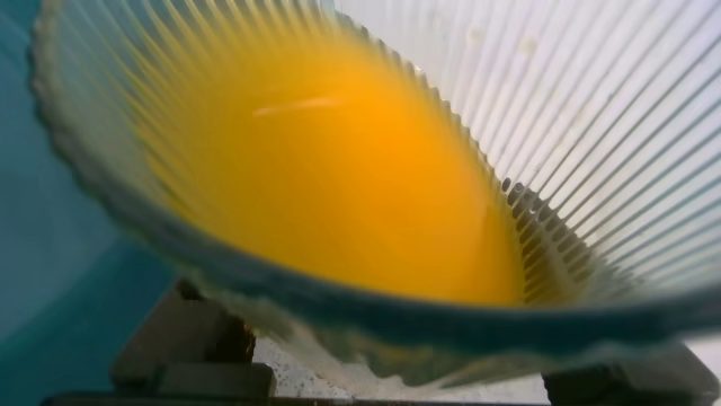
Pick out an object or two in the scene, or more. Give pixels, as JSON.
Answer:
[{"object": "liquid", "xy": [337, 169]}]

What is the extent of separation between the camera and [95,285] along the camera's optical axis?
0.151 meters

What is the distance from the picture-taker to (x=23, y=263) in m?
0.141

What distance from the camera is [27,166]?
0.151 meters

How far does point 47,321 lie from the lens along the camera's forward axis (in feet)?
0.454

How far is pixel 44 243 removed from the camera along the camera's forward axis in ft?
0.484

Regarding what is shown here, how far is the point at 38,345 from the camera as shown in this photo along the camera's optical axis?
5.25 inches

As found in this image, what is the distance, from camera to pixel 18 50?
0.157 meters

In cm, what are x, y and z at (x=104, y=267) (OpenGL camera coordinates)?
(-10.9, -2.6, -15.6)

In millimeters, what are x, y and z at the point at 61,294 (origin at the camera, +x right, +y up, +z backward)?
(-119, -35, -145)

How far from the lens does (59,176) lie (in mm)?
158
